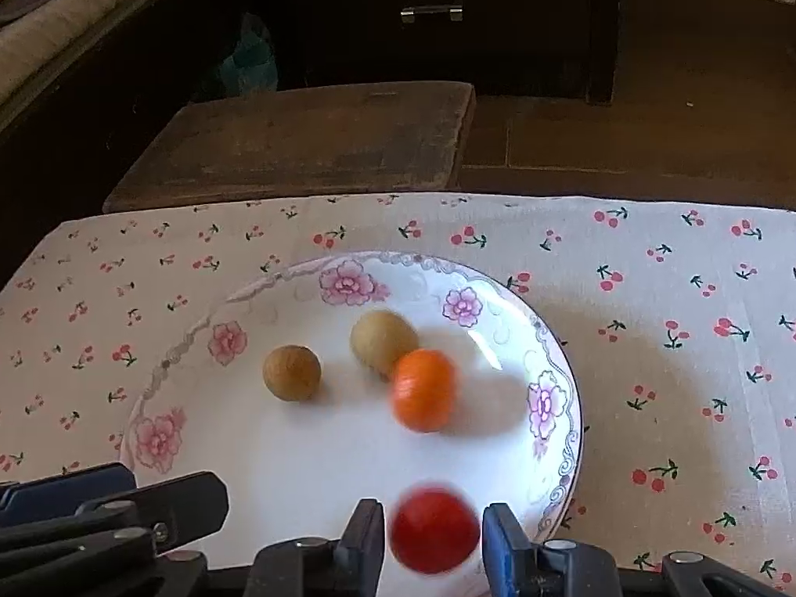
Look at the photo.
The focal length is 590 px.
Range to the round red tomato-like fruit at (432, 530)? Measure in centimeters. From the lens, the round red tomato-like fruit at (432, 530) is about 13.3 centimeters away.
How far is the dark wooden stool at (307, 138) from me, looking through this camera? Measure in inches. The dark wooden stool at (307, 138) is at a depth of 15.9 inches.
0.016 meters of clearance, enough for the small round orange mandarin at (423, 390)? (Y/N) N
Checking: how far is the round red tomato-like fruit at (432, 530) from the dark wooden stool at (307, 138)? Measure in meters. The 3D distance between the round red tomato-like fruit at (432, 530) and the dark wooden stool at (307, 138) comes to 0.359 meters.
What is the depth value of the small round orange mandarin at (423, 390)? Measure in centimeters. The camera sees the small round orange mandarin at (423, 390) at a depth of 22.5 centimeters.
